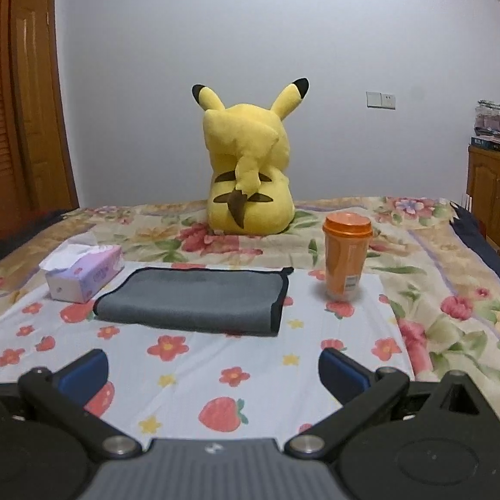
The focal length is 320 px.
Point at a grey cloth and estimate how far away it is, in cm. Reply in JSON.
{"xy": [238, 301], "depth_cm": 49.6}
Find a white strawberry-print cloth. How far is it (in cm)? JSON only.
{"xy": [174, 383], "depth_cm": 36.9}
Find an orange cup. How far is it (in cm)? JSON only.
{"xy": [346, 231], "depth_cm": 44.5}
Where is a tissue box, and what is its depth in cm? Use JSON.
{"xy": [75, 284], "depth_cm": 53.9}
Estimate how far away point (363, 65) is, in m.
1.323
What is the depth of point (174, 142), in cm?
177.3
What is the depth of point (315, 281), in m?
0.570
